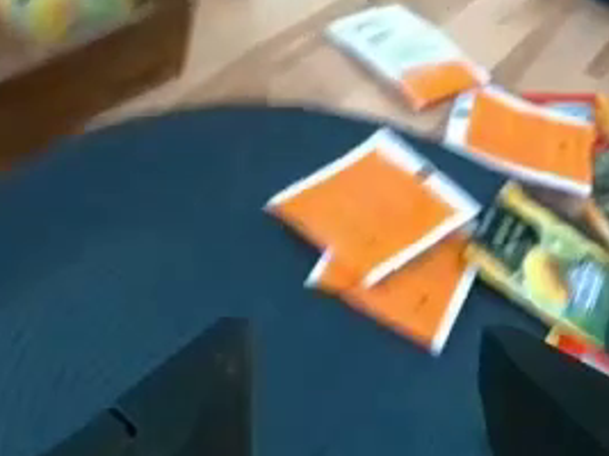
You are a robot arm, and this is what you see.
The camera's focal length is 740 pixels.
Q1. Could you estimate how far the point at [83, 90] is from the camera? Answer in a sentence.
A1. The point at [83, 90] has a depth from the camera of 12.8 inches.

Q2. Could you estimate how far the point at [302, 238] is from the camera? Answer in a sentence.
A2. The point at [302, 238] has a depth from the camera of 13.1 inches.

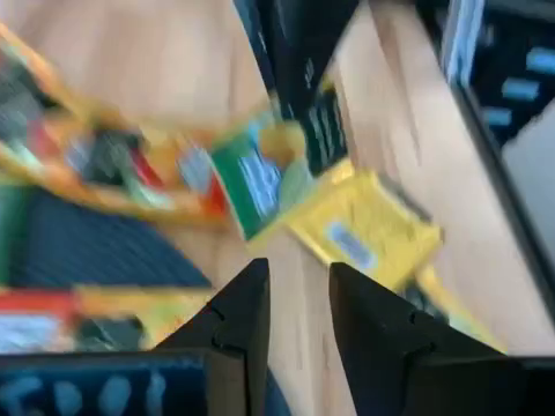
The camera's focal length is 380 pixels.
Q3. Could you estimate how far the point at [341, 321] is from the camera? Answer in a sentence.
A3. The point at [341, 321] has a depth from the camera of 3.7 inches.

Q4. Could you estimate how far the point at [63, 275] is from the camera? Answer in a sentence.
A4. The point at [63, 275] has a depth from the camera of 6.4 inches.

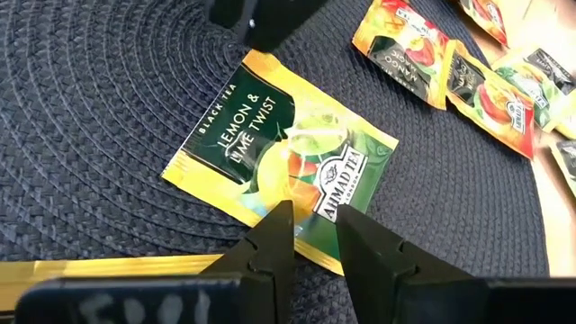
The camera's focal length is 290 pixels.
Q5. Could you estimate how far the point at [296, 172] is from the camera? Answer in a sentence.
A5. The point at [296, 172] has a depth from the camera of 4.5 inches.

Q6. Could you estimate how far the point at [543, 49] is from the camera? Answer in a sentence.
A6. The point at [543, 49] has a depth from the camera of 10.3 inches.

